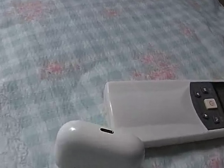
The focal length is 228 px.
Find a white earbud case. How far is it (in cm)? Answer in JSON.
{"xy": [99, 154], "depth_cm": 13.7}
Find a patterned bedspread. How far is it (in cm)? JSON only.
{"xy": [23, 38], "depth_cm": 22.1}
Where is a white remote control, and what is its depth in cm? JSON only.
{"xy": [178, 112], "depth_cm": 17.5}
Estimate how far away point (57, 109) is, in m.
0.184
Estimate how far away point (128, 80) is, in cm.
20.6
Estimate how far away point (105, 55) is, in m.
0.221
